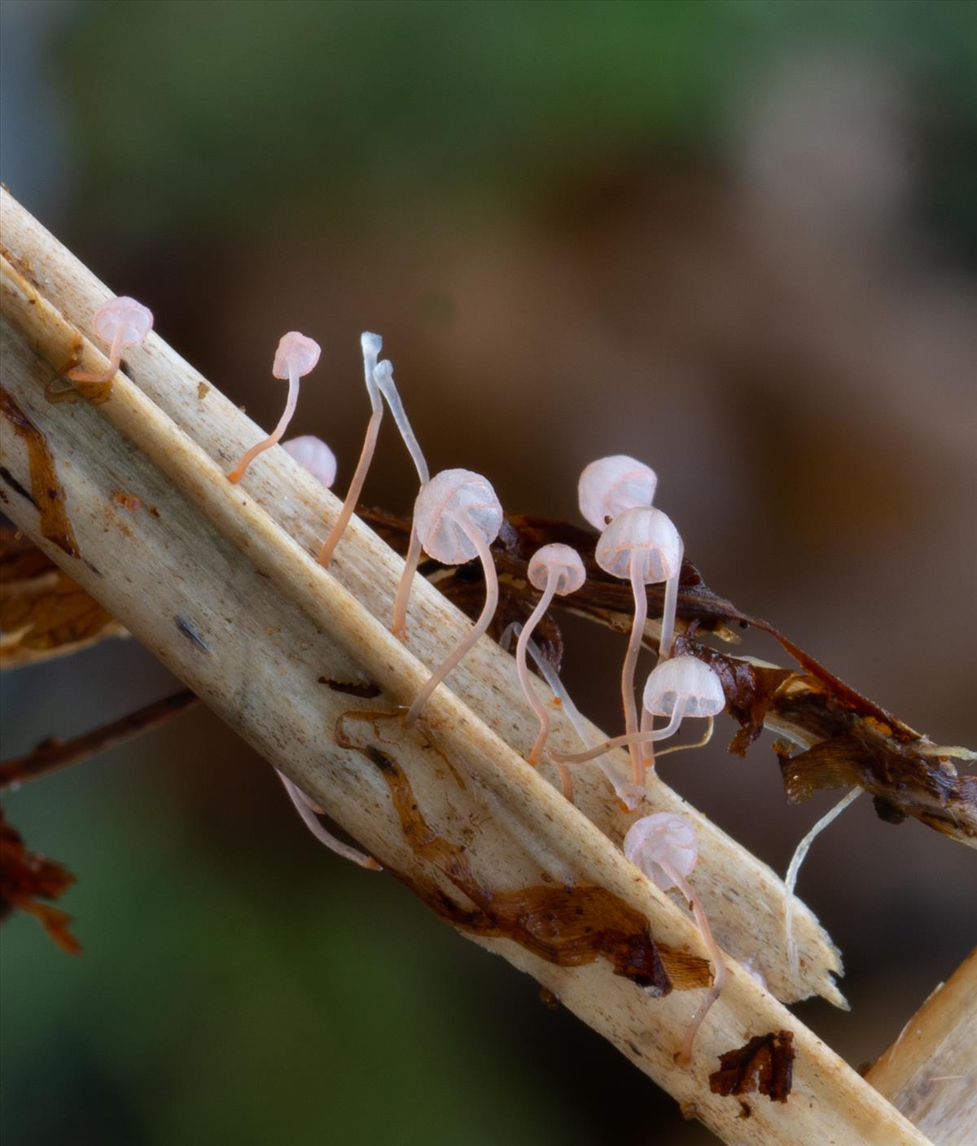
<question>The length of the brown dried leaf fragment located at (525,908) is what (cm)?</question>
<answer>1.5 centimeters</answer>
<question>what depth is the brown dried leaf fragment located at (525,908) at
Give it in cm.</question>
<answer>4.8 centimeters</answer>
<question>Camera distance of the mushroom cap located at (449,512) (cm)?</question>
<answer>4.7 centimeters</answer>
